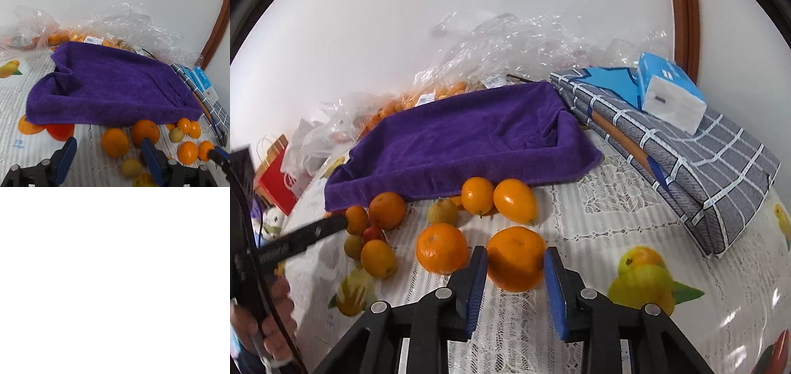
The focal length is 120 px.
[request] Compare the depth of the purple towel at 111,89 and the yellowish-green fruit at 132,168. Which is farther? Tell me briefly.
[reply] It's the purple towel.
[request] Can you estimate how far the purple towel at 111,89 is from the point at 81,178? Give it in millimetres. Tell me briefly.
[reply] Roughly 158 millimeters.
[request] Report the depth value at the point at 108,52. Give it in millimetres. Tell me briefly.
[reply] Roughly 298 millimeters from the viewpoint.
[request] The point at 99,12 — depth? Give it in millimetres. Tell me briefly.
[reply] Somewhere near 351 millimeters.
